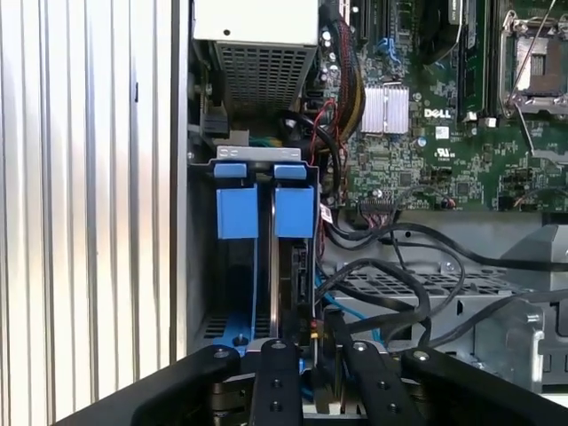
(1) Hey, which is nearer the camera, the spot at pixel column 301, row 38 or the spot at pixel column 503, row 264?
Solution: The spot at pixel column 301, row 38
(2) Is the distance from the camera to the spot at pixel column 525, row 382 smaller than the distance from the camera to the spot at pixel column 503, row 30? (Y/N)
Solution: Y
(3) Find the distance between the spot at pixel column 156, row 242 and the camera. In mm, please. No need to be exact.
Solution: 328 millimetres
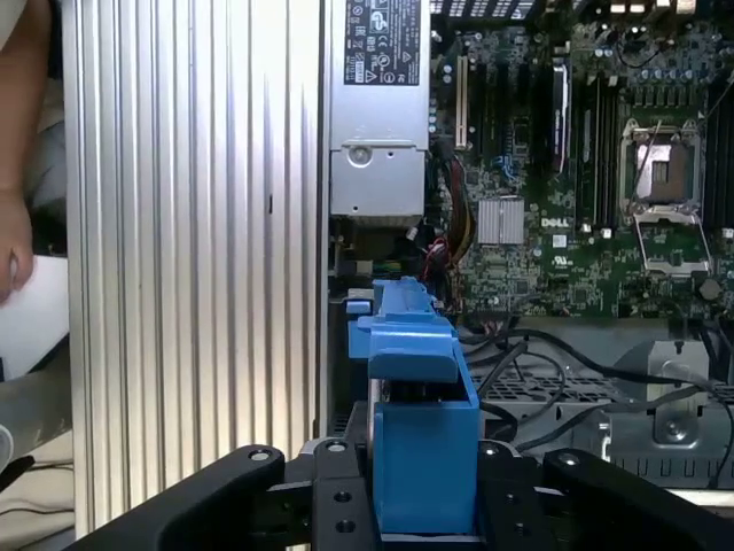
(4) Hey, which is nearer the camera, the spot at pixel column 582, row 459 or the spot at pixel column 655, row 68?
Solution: The spot at pixel column 582, row 459
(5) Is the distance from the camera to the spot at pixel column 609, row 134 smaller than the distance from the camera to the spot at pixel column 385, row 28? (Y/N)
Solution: N
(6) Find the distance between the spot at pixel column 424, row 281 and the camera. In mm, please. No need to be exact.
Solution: 402 millimetres
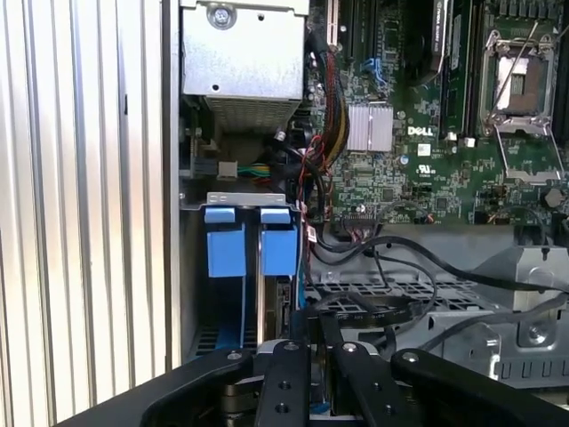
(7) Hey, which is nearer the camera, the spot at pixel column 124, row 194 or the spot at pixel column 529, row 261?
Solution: The spot at pixel column 529, row 261
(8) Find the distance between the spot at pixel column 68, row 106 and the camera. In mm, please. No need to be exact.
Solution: 320 millimetres
